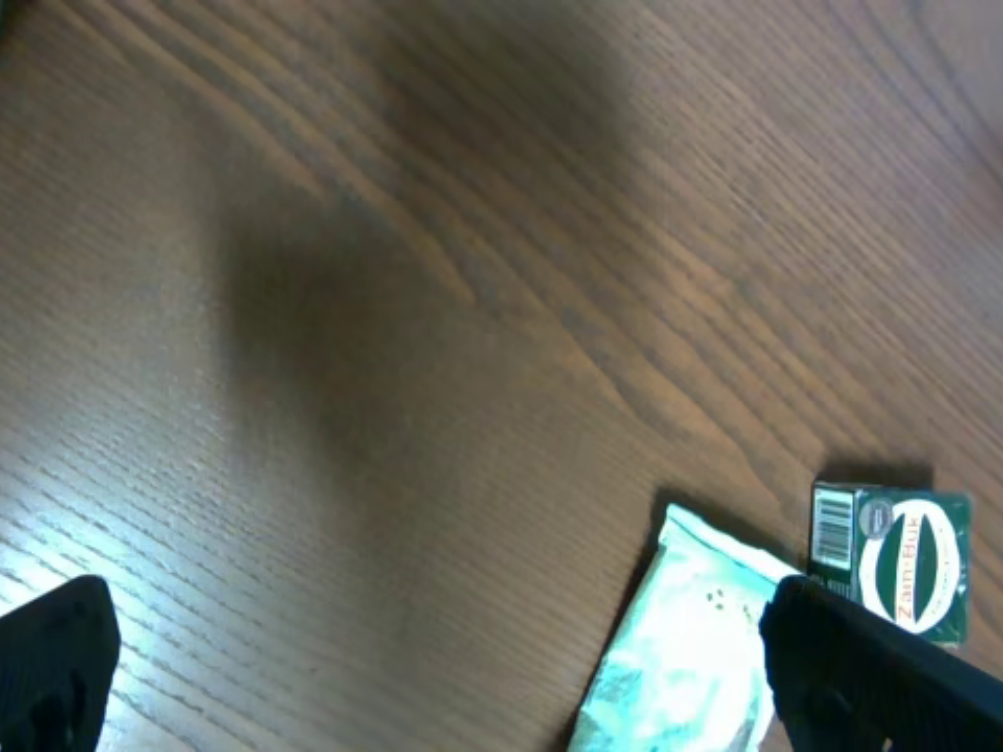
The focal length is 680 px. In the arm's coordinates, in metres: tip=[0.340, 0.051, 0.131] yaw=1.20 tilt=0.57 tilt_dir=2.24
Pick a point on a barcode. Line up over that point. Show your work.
Barcode: at (830, 552)
Going straight down, the gripper lands at: (303, 486)
Gap right in the picture ≈ 0.214 m
Gap up in the picture ≈ -0.033 m
Picture right, in the arm's axes = (cos(yaw), sin(yaw)) = (cos(1.20), sin(1.20)) = (0.362, 0.932)
Picture up, in the arm's axes = (-sin(yaw), cos(yaw)) = (-0.932, 0.362)
Move = gap right × picture right + gap up × picture up = 0.214 × (0.362, 0.932) + (-0.033) × (-0.932, 0.362) = (0.108, 0.188) m
Target = tip + move = (0.340, 0.051) + (0.108, 0.188) = (0.448, 0.239) m
Length of the move = √(0.108² + 0.188²) = 0.217 m
Lined up before moving (within 0.02 m)? 0.217 ≥ 0.02, so no
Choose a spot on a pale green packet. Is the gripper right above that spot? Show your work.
Pale green packet: at (682, 696)
Going straight down, the gripper lands at: (303, 486)
Gap right in the picture ≈ 0.130 m
Gap up in the picture ≈ -0.075 m
Picture right, in the arm's axes = (cos(yaw), sin(yaw)) = (cos(1.20), sin(1.20)) = (0.362, 0.932)
Picture up, in the arm's axes = (-sin(yaw), cos(yaw)) = (-0.932, 0.362)
Move = gap right × picture right + gap up × picture up = 0.130 × (0.362, 0.932) + (-0.075) × (-0.932, 0.362) = (0.117, 0.094) m
Target = tip + move = (0.340, 0.051) + (0.117, 0.094) = (0.457, 0.145) m
Length of the move = √(0.117² + 0.094²) = 0.150 m
Lined up (within 0.02 m)? 0.150 ≥ 0.02, so no
